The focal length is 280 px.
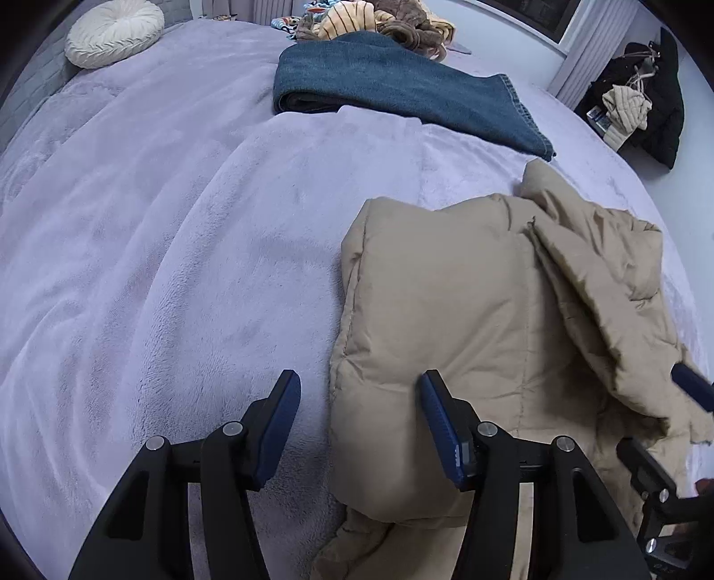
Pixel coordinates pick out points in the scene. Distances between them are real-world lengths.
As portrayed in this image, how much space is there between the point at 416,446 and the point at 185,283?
13.7cm

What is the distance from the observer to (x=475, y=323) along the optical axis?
12.3 cm

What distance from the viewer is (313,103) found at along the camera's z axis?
0.822 feet

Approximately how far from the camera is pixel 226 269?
142mm

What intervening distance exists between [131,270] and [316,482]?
163 mm

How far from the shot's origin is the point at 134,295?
123 millimetres

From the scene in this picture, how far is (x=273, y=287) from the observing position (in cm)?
14.7

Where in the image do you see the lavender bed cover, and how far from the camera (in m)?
(156, 222), 0.145 m

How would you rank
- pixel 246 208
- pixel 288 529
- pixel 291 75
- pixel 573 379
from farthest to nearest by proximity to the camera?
1. pixel 291 75
2. pixel 246 208
3. pixel 573 379
4. pixel 288 529

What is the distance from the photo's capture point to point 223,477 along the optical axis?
5.3 cm

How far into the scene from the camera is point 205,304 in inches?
5.08

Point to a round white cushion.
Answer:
(116,31)

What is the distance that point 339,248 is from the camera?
6.71 inches

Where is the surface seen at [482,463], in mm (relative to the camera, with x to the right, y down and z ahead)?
(35, 45, 63)

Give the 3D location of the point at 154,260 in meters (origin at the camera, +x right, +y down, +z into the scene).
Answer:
(-0.127, -0.028, 0.134)

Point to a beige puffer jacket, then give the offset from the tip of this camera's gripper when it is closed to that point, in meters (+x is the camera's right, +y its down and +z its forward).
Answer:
(469, 290), offset (0.054, -0.042, -0.003)

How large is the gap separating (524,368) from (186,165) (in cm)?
27.1

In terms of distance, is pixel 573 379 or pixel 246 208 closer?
pixel 573 379

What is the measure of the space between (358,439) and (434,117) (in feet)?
1.158

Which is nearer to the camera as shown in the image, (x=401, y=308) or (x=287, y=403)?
(x=287, y=403)
